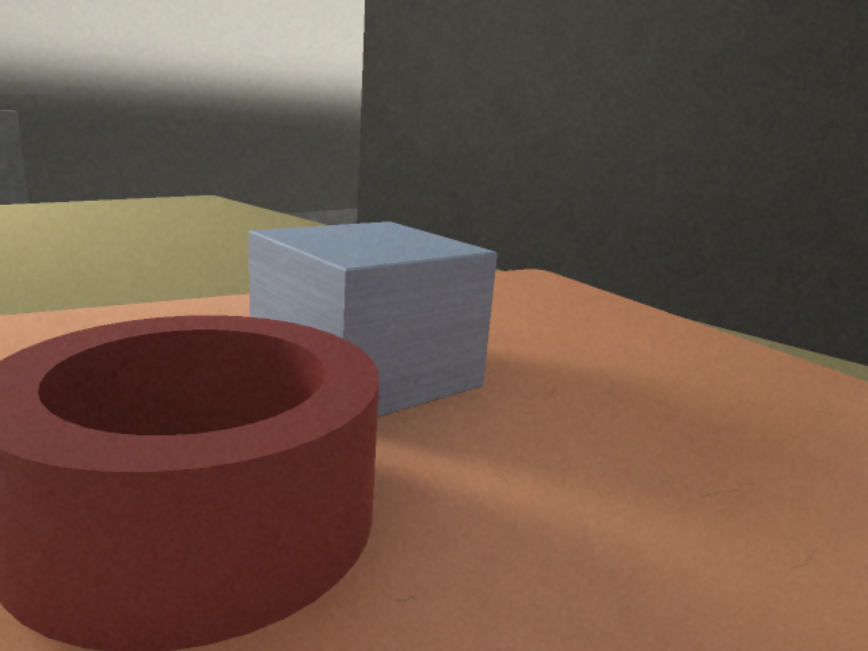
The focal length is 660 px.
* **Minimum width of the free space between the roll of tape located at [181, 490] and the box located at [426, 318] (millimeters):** 18
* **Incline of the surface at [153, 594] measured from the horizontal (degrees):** 90
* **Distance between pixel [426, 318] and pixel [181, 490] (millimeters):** 150
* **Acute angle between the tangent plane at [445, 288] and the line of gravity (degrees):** 0
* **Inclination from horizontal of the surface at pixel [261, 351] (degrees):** 90
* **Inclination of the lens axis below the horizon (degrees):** 18
